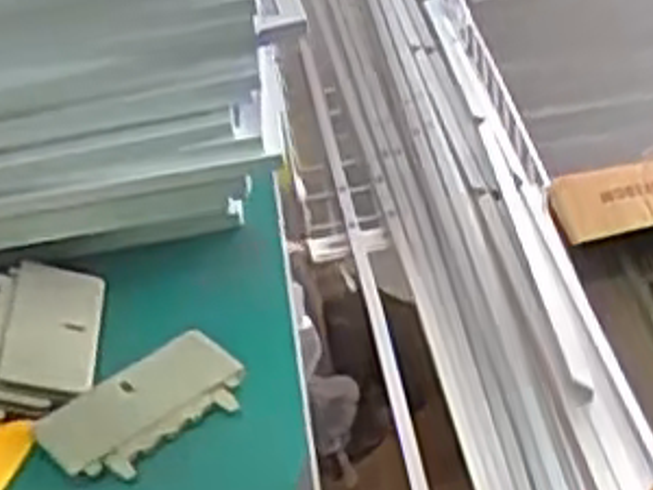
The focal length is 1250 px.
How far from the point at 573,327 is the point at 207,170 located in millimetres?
507

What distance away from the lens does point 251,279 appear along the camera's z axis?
63.6 centimetres

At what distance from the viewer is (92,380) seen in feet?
1.896

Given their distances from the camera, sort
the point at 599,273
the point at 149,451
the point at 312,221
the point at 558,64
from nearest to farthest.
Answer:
the point at 149,451, the point at 312,221, the point at 599,273, the point at 558,64

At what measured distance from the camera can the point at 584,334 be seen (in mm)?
1027

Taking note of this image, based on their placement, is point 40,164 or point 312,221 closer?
point 40,164

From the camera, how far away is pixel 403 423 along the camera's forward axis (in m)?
1.091

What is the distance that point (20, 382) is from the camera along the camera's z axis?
0.563m

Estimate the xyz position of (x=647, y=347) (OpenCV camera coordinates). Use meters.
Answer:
(0.320, 0.103, 1.225)

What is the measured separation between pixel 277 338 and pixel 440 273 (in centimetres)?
41.6

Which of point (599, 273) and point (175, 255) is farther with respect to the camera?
point (599, 273)

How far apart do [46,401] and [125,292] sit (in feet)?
0.260

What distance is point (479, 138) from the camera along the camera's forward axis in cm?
100.7

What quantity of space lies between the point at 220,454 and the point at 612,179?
817 mm

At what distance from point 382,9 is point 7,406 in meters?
0.956

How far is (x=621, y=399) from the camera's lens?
1057 millimetres

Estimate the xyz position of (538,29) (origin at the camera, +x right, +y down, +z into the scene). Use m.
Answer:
(0.288, -0.294, 1.670)

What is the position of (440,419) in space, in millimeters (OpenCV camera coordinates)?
(101, 154, 1100)

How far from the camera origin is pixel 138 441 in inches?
21.19

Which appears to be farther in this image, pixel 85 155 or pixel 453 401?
pixel 453 401

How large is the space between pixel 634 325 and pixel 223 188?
71.3cm

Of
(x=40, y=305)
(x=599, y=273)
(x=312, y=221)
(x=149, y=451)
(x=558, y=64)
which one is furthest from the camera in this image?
(x=558, y=64)

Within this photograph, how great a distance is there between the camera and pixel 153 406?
0.555 meters
